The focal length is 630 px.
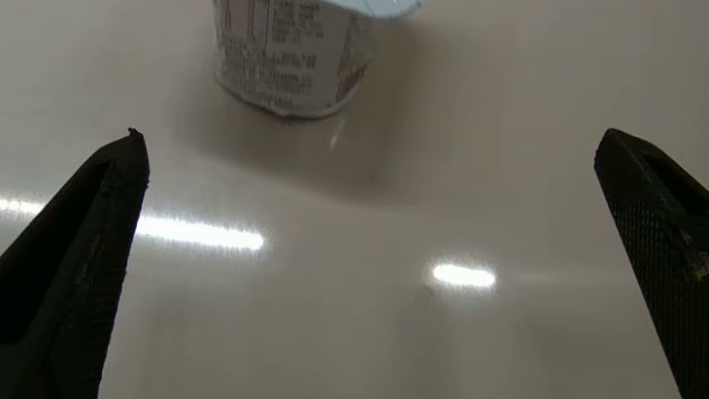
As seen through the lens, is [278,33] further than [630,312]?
No

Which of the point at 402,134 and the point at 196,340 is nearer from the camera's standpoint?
the point at 196,340

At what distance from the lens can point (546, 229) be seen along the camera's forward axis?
0.628ft

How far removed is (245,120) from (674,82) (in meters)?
0.15

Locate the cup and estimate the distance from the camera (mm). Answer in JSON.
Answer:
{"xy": [290, 57], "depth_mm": 160}

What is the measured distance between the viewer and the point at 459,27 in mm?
214

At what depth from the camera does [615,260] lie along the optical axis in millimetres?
191

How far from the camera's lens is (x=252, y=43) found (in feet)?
0.52

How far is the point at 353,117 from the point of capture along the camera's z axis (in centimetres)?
19.4

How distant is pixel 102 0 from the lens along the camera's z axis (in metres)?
0.19

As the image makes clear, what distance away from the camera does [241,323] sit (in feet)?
0.54

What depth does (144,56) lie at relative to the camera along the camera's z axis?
190 millimetres

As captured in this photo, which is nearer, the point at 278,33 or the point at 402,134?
the point at 278,33

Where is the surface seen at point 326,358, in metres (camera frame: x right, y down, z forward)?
(-0.008, 0.042, 0.166)

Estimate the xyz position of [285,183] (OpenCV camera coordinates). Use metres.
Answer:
(-0.020, -0.005, 0.182)

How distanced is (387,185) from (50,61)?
107mm

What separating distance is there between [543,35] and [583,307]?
0.09m

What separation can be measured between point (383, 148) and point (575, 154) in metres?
0.06
